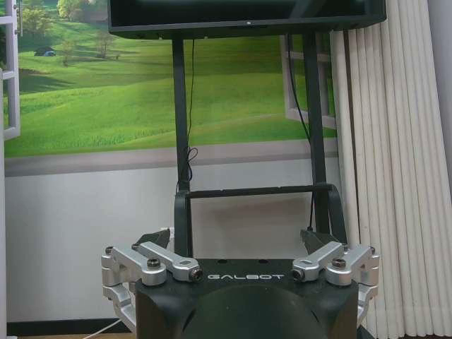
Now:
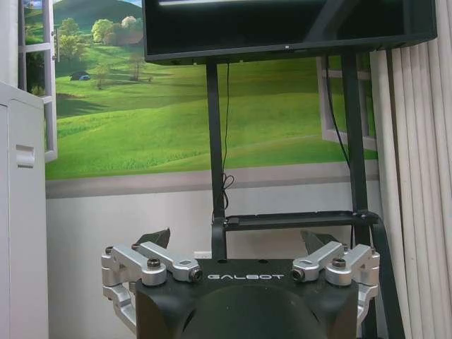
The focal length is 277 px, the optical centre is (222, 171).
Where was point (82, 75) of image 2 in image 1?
[47, 50]
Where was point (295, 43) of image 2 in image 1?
[257, 19]
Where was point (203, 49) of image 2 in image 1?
[167, 23]
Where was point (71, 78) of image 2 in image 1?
[35, 54]
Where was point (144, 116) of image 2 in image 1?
[111, 94]
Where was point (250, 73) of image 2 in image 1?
[216, 53]
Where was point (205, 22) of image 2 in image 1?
out of view
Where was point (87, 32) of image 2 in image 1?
[52, 7]
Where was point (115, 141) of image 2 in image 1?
[81, 118]
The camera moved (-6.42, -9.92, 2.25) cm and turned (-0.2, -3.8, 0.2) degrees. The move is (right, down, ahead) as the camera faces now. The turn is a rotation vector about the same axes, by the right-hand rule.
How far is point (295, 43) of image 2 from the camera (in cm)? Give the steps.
Match in image 1: (257, 19)
Lens distortion: small
Without the rotation = (257, 19) rotated by (0.2, 3.8, -0.2) degrees = (275, 16)
Disparity in y = 16 - 43 = -27 px
Pixels from centre = 16 - 171 = -155 px
Depth = (focal length × move down - pixels from centre × move ahead) / disparity = (277 × (-9.92) - (-155) × 2.25) / (-27) = (-2747.84 - (-348.75)) / (-27) = -2399.09 / (-27) = 88.9 cm
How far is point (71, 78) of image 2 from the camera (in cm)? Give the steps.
Match in image 1: (35, 54)
Lens distortion: small
Without the rotation = (35, 54) rotated by (0.2, 3.8, -0.2) degrees = (60, 58)
Disparity in y = 58 - 78 = -20 px
Pixels from centre = 58 - 171 = -113 px
Depth = (focal length × move down - pixels from centre × move ahead) / disparity = (277 × (-9.92) - (-113) × 2.25) / (-20) = (-2747.84 - (-254.25)) / (-20) = -2493.59 / (-20) = 124.7 cm
